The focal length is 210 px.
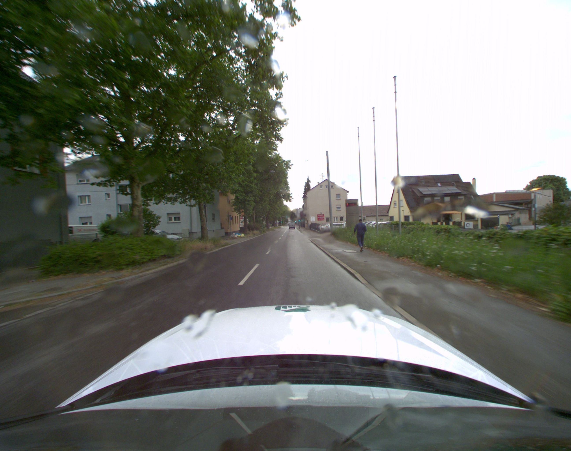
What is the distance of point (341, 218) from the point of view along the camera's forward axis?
61794 millimetres

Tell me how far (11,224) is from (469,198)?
55.3 m

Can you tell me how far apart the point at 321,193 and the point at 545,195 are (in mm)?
77495

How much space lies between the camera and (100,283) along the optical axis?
18.3ft

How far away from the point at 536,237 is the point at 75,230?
27.3m

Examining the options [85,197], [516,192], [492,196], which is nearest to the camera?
[85,197]

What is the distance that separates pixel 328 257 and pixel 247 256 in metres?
3.98

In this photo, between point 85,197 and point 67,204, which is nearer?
point 67,204

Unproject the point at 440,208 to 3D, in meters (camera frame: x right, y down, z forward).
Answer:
(26.75, -2.68, 37.75)

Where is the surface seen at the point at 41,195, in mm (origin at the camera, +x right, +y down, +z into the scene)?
(-14444, -1649, 12444)

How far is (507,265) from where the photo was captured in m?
5.16

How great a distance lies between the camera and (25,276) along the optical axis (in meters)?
8.09

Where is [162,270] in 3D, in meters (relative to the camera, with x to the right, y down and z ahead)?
(-4.54, 1.62, 7.61)

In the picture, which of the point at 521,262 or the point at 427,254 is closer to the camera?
the point at 521,262

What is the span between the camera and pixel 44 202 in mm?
12563

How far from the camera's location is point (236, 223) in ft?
148

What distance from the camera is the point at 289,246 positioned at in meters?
15.0

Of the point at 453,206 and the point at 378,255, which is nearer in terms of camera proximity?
the point at 378,255

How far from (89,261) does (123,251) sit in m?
0.97

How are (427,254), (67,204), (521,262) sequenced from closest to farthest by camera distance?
(521,262)
(427,254)
(67,204)

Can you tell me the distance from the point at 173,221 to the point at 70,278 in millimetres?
21444

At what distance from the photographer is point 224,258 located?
33.1ft

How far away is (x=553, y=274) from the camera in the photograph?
168 inches
